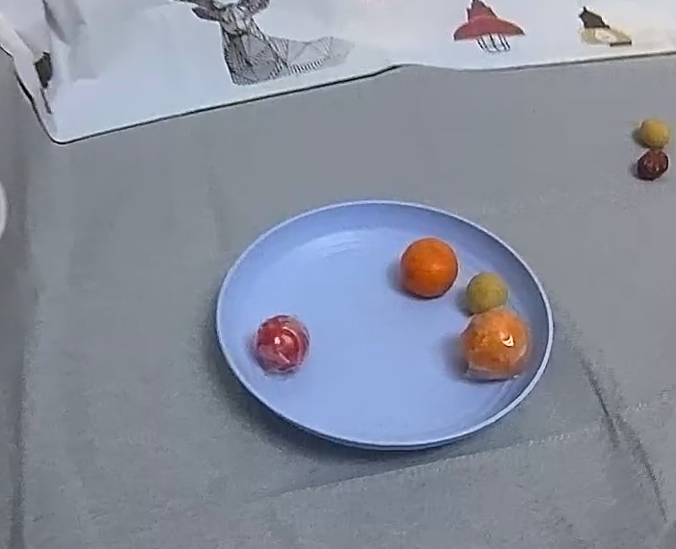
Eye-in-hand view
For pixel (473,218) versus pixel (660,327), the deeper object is pixel (473,218).
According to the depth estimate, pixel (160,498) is 14.1 inches from the camera.
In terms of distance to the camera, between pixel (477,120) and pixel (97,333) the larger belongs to pixel (477,120).
